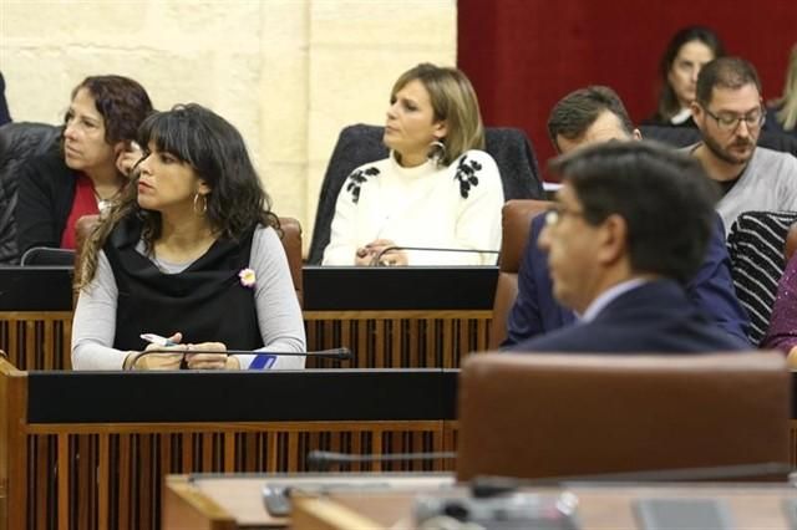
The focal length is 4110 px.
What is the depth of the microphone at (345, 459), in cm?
537.1
